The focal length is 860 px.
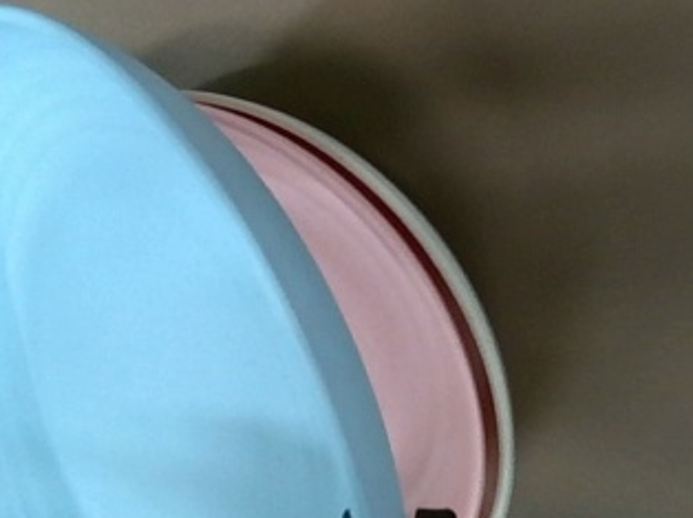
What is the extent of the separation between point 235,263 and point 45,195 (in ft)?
0.189

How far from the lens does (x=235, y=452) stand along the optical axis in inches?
7.95

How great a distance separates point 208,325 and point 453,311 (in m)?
0.065

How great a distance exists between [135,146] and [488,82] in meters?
0.096

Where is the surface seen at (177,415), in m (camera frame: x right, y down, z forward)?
(-0.040, 0.037, 0.211)

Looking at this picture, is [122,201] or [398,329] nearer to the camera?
[122,201]

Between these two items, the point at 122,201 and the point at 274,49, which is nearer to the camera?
the point at 122,201

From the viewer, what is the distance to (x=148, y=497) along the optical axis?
22.9 centimetres

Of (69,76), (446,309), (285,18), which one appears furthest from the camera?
(285,18)

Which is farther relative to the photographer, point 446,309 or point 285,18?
point 285,18

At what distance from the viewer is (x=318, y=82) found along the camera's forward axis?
259 mm

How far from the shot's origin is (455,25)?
22.8 centimetres

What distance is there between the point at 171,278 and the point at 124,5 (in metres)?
0.135

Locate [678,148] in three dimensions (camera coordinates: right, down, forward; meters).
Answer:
(0.084, -0.028, 0.208)

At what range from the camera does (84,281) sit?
21.4cm

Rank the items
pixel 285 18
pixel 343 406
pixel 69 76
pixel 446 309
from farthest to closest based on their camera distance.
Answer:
pixel 285 18 > pixel 446 309 > pixel 69 76 > pixel 343 406

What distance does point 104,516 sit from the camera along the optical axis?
24.3 cm

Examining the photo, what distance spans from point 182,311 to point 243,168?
0.184 feet

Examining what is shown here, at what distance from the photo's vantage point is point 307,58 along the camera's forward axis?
10.15 inches

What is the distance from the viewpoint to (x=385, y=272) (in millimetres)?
230

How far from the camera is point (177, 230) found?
0.615 feet

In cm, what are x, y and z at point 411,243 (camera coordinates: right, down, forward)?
(1.7, -0.4, 22.4)

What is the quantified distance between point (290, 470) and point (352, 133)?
10.9cm
